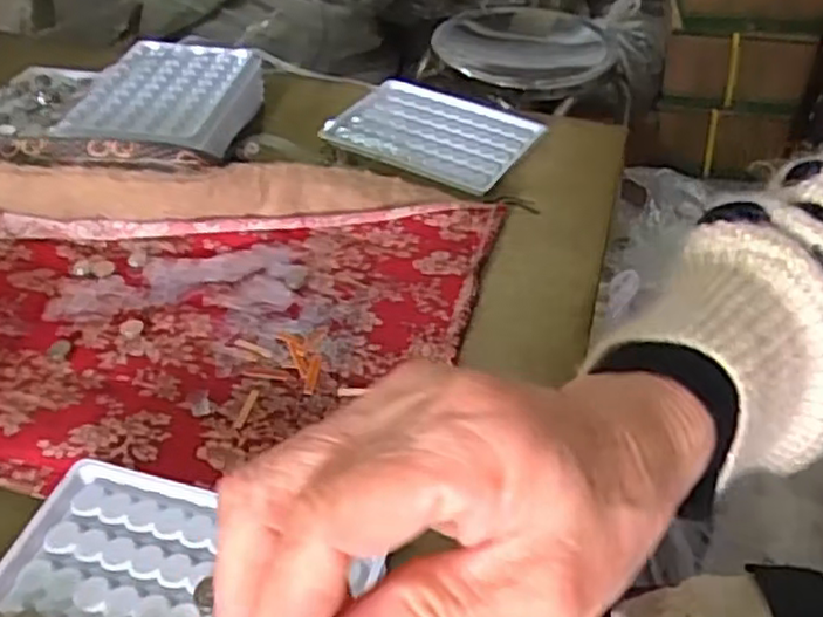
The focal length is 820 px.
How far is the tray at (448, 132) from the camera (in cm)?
56.7
